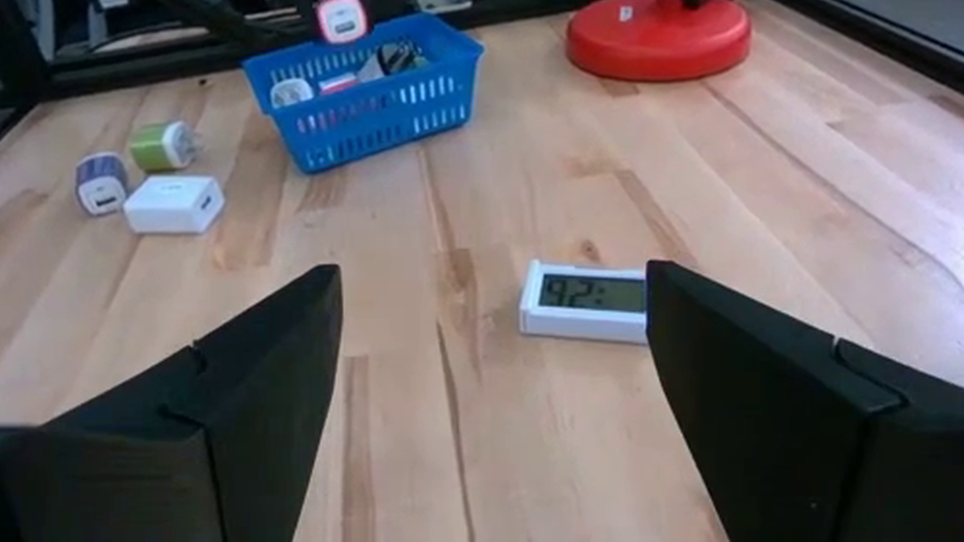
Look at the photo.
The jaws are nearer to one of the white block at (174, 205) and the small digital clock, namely the small digital clock.
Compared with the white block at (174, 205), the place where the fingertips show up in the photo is lower.
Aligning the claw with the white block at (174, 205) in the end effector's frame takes 6.9in to the left and 3.4in down.
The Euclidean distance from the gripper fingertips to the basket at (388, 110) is 12.7in.
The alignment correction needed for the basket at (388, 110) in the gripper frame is 2.0in to the left and 1.7in down.
